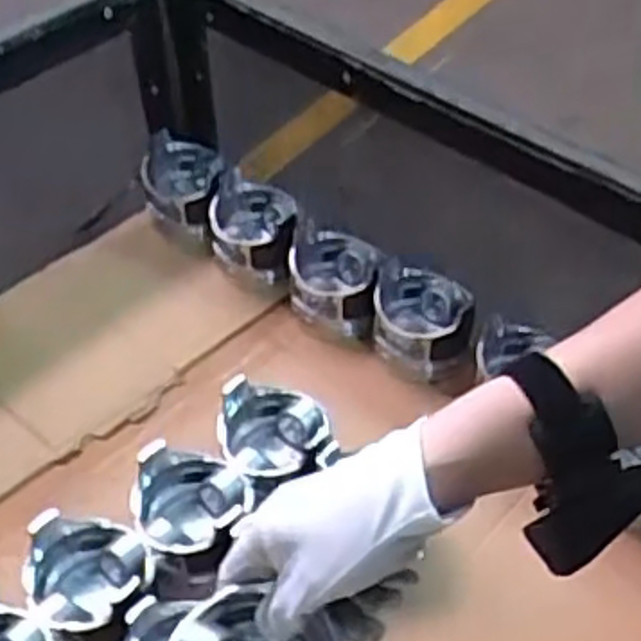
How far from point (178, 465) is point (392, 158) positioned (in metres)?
1.282

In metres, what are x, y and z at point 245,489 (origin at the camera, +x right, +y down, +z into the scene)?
(-0.056, 0.126, 0.743)

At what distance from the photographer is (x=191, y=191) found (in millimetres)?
1051

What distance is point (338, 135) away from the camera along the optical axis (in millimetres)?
1838

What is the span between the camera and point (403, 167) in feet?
6.487

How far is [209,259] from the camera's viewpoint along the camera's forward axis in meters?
0.983

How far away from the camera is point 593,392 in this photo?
1.482 ft

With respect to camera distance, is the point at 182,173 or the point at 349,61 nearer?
the point at 349,61

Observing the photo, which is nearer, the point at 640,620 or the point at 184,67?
the point at 640,620

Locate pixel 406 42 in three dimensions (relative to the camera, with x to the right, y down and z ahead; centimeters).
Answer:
(18.3, -57.5, 215.5)

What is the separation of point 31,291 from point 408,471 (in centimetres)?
64.2

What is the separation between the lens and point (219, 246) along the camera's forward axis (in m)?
0.963

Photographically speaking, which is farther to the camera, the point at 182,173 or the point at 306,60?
the point at 182,173

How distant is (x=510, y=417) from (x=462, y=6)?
192.4cm

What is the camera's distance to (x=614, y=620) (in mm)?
707

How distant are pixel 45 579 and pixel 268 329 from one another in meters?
0.319

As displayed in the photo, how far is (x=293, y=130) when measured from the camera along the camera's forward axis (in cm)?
176.7

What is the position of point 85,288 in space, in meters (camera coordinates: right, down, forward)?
(-0.225, -0.029, 0.992)

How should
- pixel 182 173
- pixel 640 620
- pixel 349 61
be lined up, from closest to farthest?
pixel 640 620
pixel 349 61
pixel 182 173

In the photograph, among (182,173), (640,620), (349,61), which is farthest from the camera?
(182,173)

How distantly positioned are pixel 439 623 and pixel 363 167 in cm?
133.5

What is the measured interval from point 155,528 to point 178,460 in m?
0.055

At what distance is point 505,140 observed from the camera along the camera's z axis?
2.533 ft
